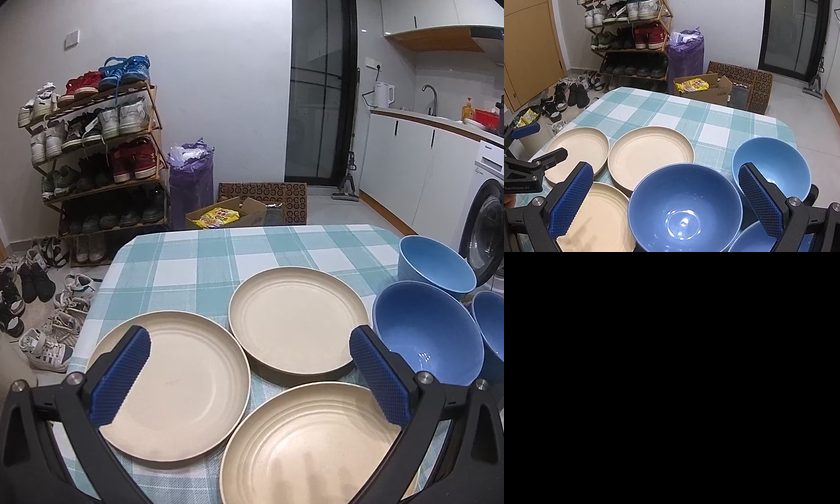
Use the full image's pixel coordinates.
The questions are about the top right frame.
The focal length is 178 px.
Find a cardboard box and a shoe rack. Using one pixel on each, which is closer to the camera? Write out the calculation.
Cardboard box: at (704, 87), depth: about 97.2 cm
Shoe rack: at (629, 37), depth: about 119.8 cm
Depths: 97.2 < 119.8
Closer to the camera: cardboard box
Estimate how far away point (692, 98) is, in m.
0.977
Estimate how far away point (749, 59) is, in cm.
111.4
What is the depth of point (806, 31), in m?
1.215
